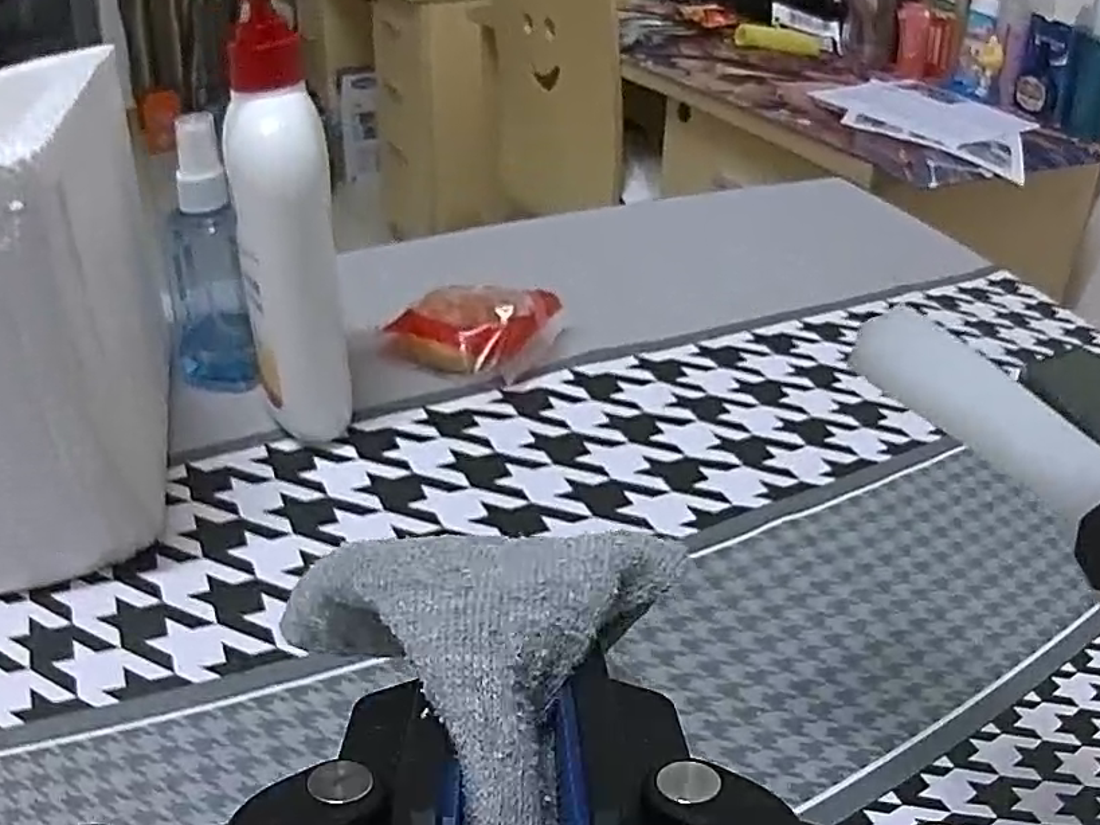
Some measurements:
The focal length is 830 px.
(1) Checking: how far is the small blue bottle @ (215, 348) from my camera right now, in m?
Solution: 0.37m
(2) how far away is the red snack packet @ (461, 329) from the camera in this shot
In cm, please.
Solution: 38cm
